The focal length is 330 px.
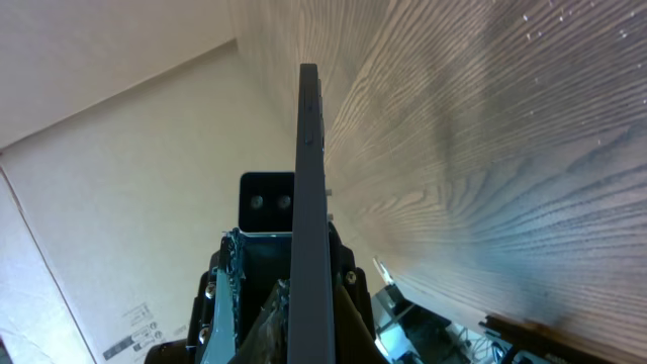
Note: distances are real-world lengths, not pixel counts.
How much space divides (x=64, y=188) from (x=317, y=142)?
91.0 centimetres

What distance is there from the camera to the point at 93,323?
74.1 centimetres

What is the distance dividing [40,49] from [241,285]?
0.65 metres

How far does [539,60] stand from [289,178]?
170 millimetres

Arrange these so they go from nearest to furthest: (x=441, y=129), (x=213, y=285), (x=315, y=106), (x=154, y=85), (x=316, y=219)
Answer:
(x=316, y=219) → (x=315, y=106) → (x=213, y=285) → (x=441, y=129) → (x=154, y=85)

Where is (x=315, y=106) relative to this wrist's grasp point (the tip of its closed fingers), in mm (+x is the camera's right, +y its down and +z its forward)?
(-2, -63, 29)

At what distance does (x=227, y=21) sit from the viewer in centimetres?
79.2

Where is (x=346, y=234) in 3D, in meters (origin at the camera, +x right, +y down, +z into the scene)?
(0.069, 0.144, 0.885)

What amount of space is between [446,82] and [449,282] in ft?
1.18

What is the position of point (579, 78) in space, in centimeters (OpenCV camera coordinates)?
(14.4, -5.7, 18.1)

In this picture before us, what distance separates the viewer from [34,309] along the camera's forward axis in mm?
727

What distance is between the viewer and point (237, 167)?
86.0 cm

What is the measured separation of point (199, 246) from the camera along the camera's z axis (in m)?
0.81

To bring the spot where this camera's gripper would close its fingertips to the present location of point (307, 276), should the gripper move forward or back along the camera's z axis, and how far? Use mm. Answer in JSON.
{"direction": "back", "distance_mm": 23}

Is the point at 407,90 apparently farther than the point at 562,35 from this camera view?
Yes

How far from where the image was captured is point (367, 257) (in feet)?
2.90

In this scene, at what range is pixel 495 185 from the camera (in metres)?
0.29

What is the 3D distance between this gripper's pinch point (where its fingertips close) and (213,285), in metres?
0.10

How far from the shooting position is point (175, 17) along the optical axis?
2.216 feet

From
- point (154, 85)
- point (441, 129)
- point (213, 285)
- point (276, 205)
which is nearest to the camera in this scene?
point (213, 285)

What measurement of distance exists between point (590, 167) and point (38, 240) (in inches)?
39.36

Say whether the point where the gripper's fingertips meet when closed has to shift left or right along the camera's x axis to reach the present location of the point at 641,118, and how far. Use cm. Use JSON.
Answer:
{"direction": "right", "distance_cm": 16.4}

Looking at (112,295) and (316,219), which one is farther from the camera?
(112,295)

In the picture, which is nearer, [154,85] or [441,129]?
[441,129]

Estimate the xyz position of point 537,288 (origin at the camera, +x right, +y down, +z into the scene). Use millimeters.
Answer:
(216, 108, 324)

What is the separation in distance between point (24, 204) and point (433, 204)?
0.90 meters

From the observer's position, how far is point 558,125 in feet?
0.68
